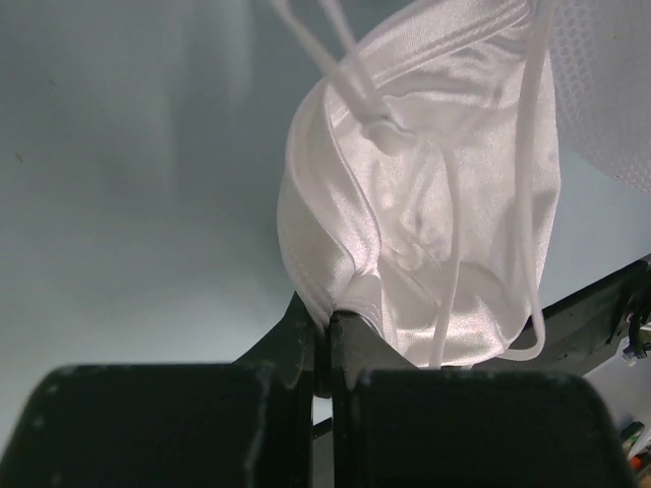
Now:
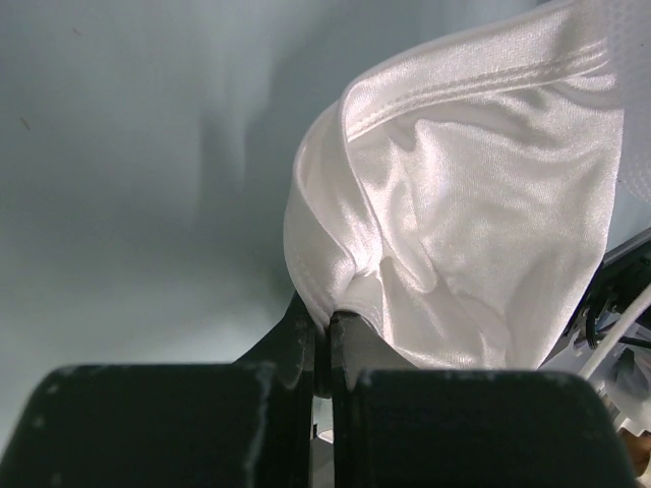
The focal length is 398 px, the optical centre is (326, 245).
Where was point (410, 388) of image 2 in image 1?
on the gripper
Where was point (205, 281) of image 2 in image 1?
[197, 274]
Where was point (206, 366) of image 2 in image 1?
on the gripper
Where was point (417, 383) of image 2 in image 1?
on the gripper
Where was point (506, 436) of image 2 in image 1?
on the gripper
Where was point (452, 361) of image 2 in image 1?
[451, 357]
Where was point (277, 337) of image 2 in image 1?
on the gripper
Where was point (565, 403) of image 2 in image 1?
on the gripper
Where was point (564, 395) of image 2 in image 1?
on the gripper
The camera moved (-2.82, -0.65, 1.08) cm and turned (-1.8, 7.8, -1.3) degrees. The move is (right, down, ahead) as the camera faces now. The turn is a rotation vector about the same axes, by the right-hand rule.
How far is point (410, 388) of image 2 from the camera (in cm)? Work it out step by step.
In image 1: it moves with the camera, so can't triangulate
Estimated depth ≈ 3.3 cm
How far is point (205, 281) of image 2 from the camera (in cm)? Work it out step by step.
In image 1: (197, 274)
Lens distortion: small
Without the rotation = (197, 274) rotated by (1.8, -7.8, 1.3) degrees = (134, 259)
Disparity in x = 134 − 205 = -71 px
Pixels from centre = 134 − 326 = -192 px
Depth = (focal length × move right − pixels from centre × move ahead) ÷ disparity = (398 × (-2.82) − (-192) × 1.08) ÷ (-71) = (-1122.36 − (-207.36)) ÷ (-71) = -915 ÷ (-71) = 12.9 cm
